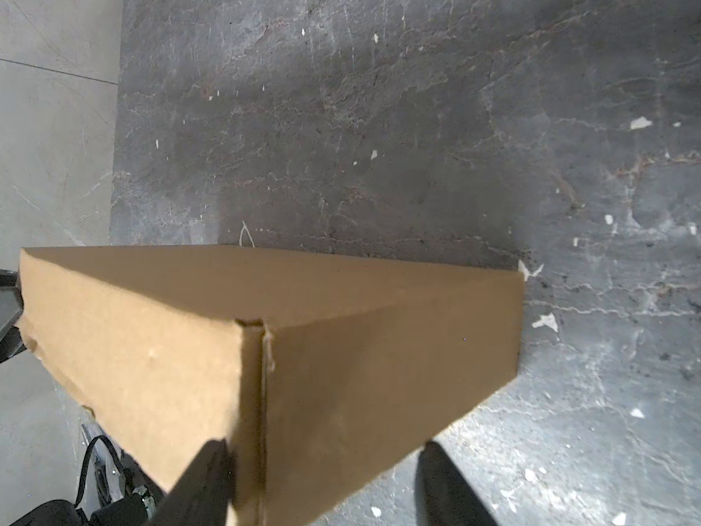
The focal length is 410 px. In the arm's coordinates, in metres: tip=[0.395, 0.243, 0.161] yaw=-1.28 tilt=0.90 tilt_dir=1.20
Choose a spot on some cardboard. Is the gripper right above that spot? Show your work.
Cardboard: pixel (322, 359)
Spot straight below the gripper: (533, 340)
Gap right in the picture ≈ -0.006 m
Gap up in the picture ≈ 0.019 m (measured parallel to the ground, though from here the point appears below the landing spot)
Picture right, in the arm's axes = (cos(yaw), sin(yaw)) = (cos(-1.28), sin(-1.28)) = (0.287, -0.958)
Picture up, in the arm's axes = (-sin(yaw), cos(yaw)) = (0.958, 0.287)
Move = gap right * picture right + gap up * picture up = -0.006 * (0.287, -0.958) + 0.019 * (0.958, 0.287) = (0.016, 0.011) m
New position = tip + move = (0.395, 0.243) + (0.016, 0.011) = (0.411, 0.254) m
Distance to move = sqrt(0.016^2 + 0.011^2) = 0.019 m
Lined up (within 0.02 m)? 0.019 < 0.02, so yes
